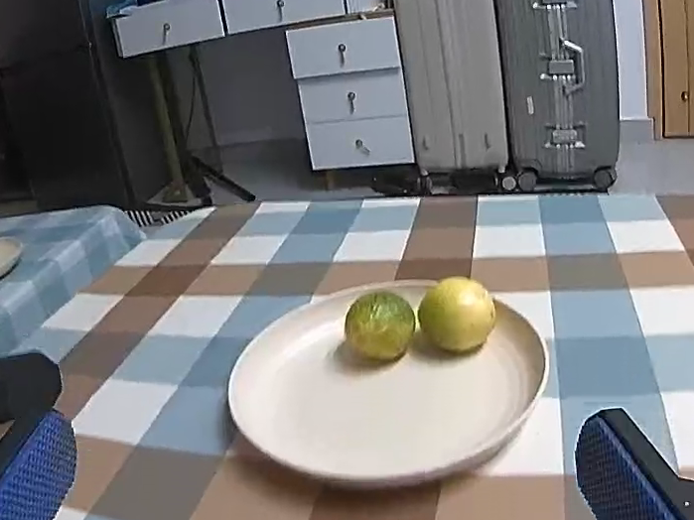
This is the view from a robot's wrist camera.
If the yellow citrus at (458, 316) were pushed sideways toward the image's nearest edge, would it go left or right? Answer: right
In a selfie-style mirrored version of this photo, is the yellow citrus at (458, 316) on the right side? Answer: no
